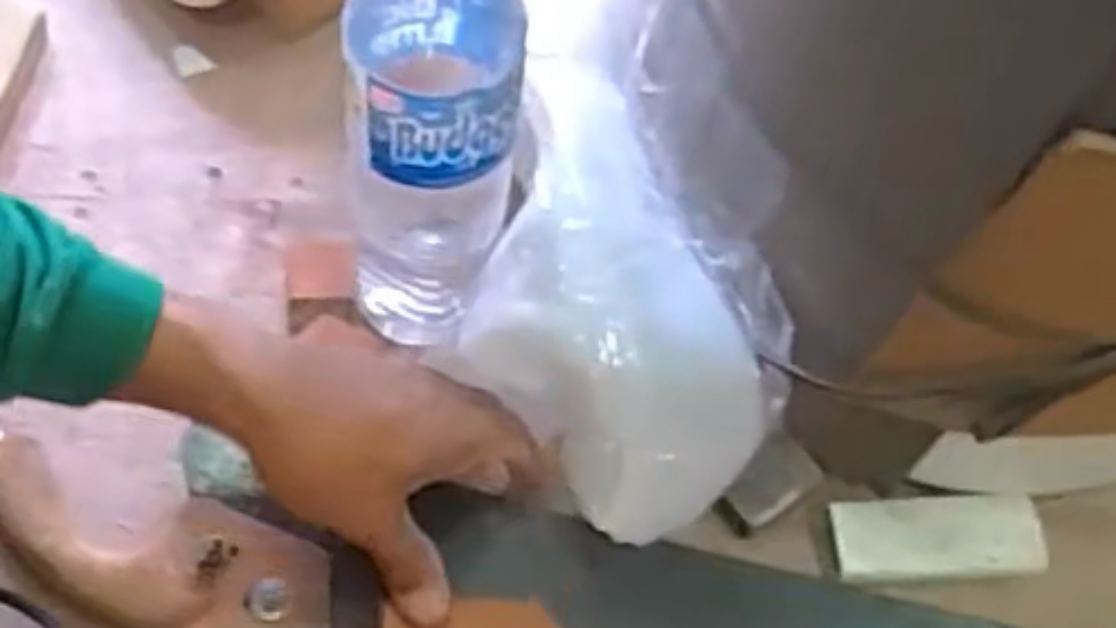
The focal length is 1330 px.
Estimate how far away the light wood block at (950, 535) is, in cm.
65.6
